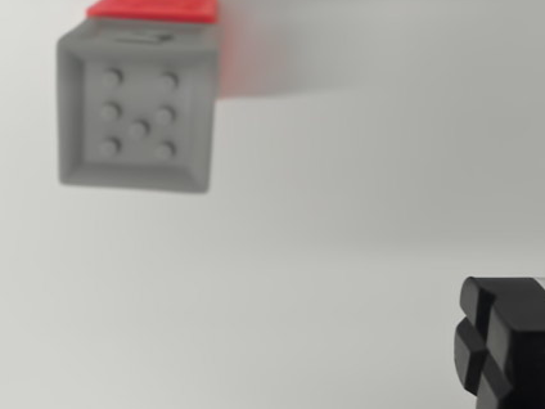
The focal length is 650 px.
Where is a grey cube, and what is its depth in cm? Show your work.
Pixel: (136, 79)
Opposite edges: (59, 99), (214, 109)
Span in pixels = √((214 - 59)² + (109 - 99)²) = 155 px
Actual span ≈ 5.5 cm
Depth = focal length × actual span / span in pixels = 650 × 5.5 / 155 = 23.1 cm
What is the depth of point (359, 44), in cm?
32.8
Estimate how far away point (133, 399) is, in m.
0.391
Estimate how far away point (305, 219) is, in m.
0.356
